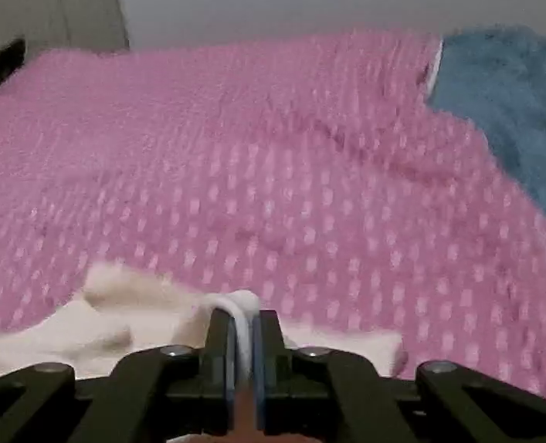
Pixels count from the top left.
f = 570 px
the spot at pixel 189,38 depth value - 2.341 m
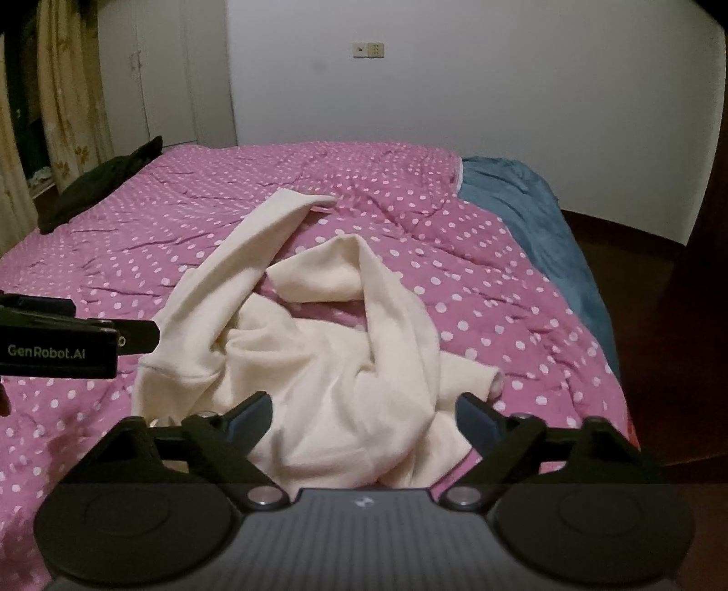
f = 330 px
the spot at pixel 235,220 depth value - 0.348 m
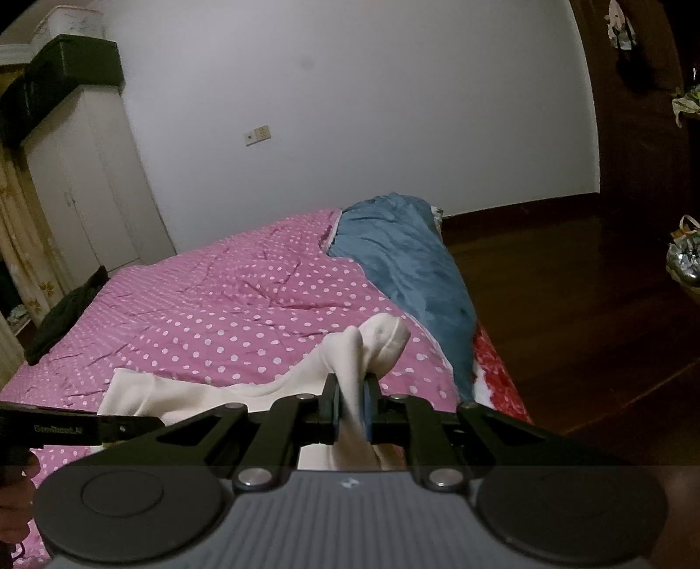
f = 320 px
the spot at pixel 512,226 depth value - 2.032 m
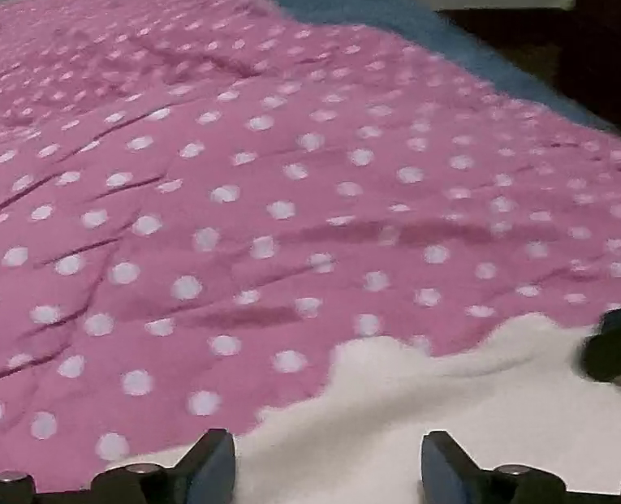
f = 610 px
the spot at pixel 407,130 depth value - 0.312 m
